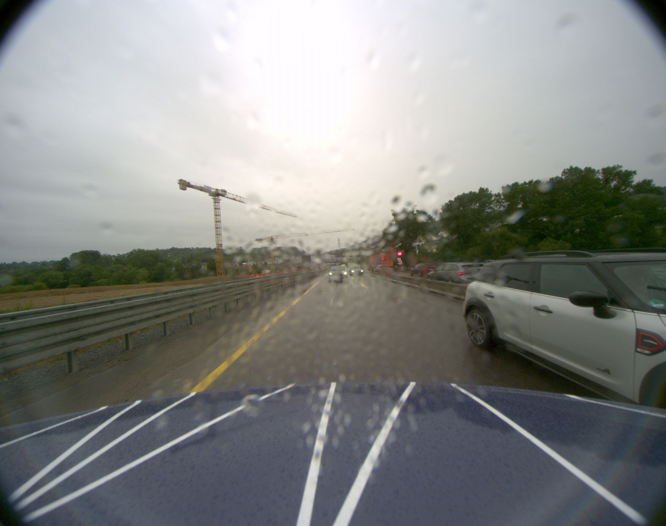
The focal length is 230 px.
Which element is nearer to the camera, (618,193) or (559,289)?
(559,289)

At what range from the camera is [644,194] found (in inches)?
2453

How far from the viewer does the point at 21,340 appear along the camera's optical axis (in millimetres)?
3135

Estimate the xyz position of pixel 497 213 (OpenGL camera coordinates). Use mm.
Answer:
(49082, 15604, -70266)

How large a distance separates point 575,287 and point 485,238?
73.8 m

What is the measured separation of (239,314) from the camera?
28.9 feet

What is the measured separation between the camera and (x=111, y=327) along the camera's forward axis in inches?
171

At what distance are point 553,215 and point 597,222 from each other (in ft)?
27.1

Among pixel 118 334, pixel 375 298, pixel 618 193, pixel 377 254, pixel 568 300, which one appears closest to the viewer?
pixel 568 300

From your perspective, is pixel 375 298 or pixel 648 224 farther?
pixel 648 224

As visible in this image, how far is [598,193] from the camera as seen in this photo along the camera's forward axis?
5557 cm

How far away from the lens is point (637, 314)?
8.08 ft

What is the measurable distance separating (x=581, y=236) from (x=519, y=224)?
13.5 meters

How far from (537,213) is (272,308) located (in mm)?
79379

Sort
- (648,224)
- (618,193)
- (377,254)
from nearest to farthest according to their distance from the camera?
(377,254)
(618,193)
(648,224)

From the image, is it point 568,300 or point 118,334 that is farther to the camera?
point 118,334

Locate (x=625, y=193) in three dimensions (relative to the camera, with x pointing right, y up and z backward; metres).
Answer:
(77.76, 19.16, -62.49)

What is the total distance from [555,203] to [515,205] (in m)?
9.19

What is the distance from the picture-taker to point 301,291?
15209 mm

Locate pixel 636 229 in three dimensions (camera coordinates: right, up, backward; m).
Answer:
(70.21, 8.31, -54.31)

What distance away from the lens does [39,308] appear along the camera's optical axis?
32.1 ft

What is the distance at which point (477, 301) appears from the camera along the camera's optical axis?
397 centimetres

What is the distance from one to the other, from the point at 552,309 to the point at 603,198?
277 ft
